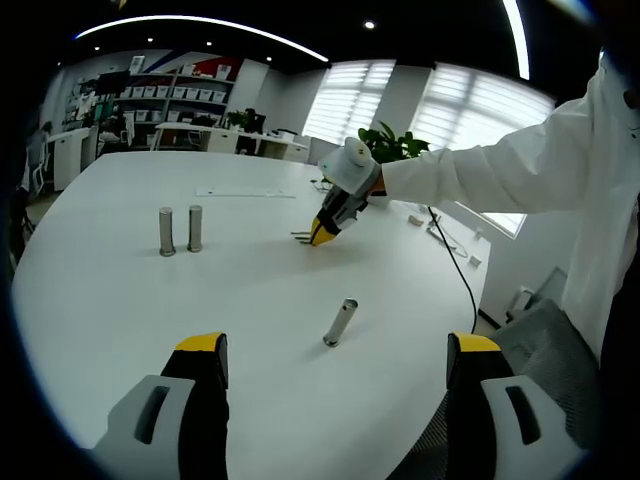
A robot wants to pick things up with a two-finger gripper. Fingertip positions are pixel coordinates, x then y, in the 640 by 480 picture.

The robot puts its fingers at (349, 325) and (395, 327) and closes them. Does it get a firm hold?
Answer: No

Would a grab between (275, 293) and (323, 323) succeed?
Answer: No

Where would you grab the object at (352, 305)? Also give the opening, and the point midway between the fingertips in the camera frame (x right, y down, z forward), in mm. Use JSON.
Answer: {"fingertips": [[340, 304], [342, 345]], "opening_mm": 57, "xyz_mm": [7, 81, 208]}

